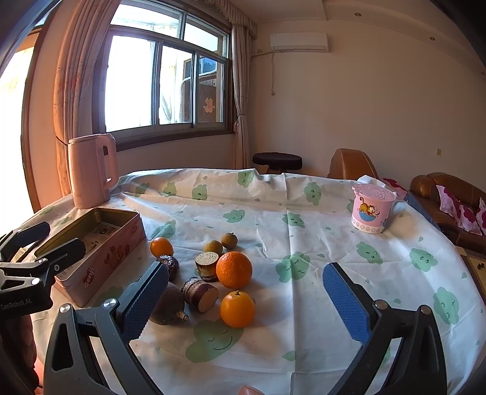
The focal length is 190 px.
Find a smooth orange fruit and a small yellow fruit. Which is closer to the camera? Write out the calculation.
Smooth orange fruit: at (233, 266), depth ≈ 20.7 cm
Small yellow fruit: at (228, 240), depth ≈ 28.6 cm
Depths: 20.7 < 28.6
Answer: smooth orange fruit
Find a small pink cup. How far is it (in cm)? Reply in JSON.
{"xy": [373, 200], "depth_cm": 30.4}
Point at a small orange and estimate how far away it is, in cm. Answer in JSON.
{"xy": [161, 246], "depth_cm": 25.3}
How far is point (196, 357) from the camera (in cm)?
13.1
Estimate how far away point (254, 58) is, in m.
2.070
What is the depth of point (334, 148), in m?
2.130
